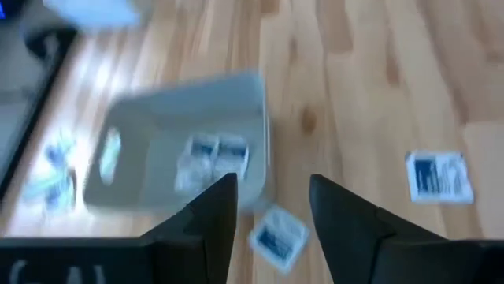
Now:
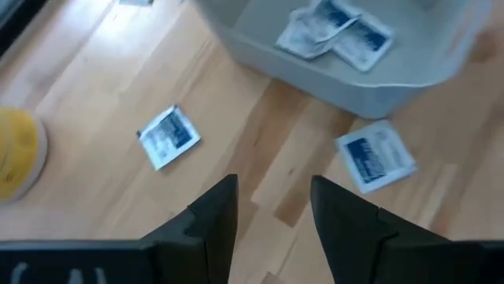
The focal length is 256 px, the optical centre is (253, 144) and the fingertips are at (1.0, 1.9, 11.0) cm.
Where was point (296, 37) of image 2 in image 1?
[186, 177]
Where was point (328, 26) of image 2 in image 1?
[204, 156]
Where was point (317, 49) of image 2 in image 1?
[203, 178]
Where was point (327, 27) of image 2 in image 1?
[203, 157]
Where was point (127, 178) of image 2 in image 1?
out of view
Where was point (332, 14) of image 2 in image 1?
[202, 147]
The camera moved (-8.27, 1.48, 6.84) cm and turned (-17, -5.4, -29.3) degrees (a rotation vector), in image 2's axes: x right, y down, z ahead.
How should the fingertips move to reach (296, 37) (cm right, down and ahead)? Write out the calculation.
Same point in image 1: (186, 177)
Lens distortion: small
Without the rotation = (186, 177) rotated by (17, 5.4, 29.3) degrees = (221, 72)
Disparity in x = 221 - 296 = -75 px
Pixels from centre = 221 - 253 = -32 px
Depth = (focal length · move right - pixels from centre · move ahead) / disparity = (256 · (-8.27) - (-32) · 6.84) / (-75) = (-2117.12 - (-218.88)) / (-75) = -1898.24 / (-75) = 25.3 cm
Right of the camera = (x - centre x) · depth / focal length = (296 - 253) · 25.3 / 256 = 4.2 cm
Down from the camera = (y - centre y) · depth / focal length = (37 - 144) · 25.3 / 256 = -10.6 cm
From the fingertips = (right, down, depth) - fingertips = (4.2, -10.6, 25.3) - (1.0, 1.9, 11.0) = (3.2, -12.5, 14.3) cm
If I closed now, would that point be between the fingertips? no
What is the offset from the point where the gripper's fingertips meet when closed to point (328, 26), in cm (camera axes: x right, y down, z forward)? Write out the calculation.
Same point in image 1: (204, 156)
Lens distortion: small
Without the rotation = (204, 156) rotated by (17, 5.4, 29.3) degrees = (246, 62)
Disparity in x = 246 - 328 = -82 px
Pixels from centre = 246 - 253 = -7 px
Depth = (focal length · move right - pixels from centre · move ahead) / disparity = (256 · (-8.27) - (-7) · 6.84) / (-82) = (-2117.12 - (-47.88)) / (-82) = -2069.24 / (-82) = 25.2 cm
Right of the camera = (x - centre x) · depth / focal length = (328 - 253) · 25.2 / 256 = 7.4 cm
Down from the camera = (y - centre y) · depth / focal length = (26 - 144) · 25.2 / 256 = -11.6 cm
From the fingertips = (right, down, depth) - fingertips = (7.4, -11.6, 25.2) - (1.0, 1.9, 11.0) = (6.4, -13.5, 14.2) cm
If I closed now, would that point be between the fingertips? no
